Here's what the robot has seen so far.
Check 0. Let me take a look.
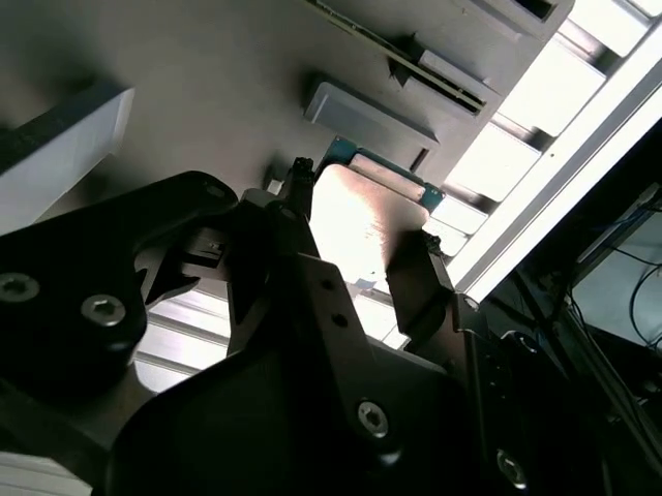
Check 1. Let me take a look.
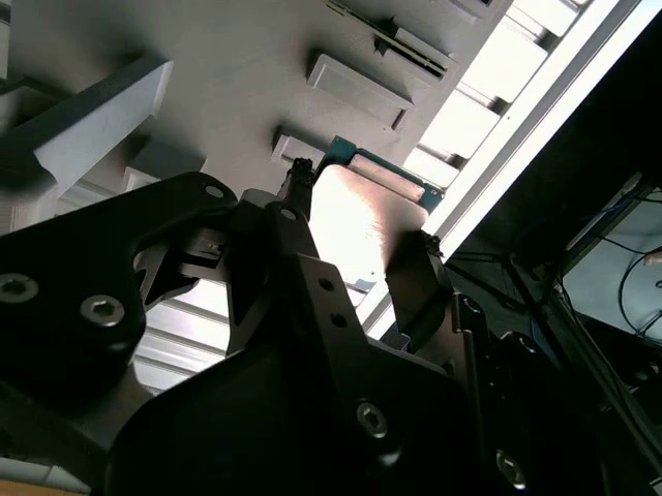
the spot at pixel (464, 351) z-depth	9cm.
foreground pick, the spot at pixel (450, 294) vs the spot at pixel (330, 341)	The spot at pixel (330, 341).
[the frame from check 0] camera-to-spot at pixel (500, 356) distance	10cm.
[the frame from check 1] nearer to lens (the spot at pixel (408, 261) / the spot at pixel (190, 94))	The spot at pixel (408, 261).
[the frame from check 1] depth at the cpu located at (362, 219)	14cm.
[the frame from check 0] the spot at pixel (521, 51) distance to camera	16cm.
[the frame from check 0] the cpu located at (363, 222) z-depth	14cm.
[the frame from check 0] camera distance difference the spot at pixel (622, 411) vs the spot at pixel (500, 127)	77cm.
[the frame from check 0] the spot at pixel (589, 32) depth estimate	17cm.
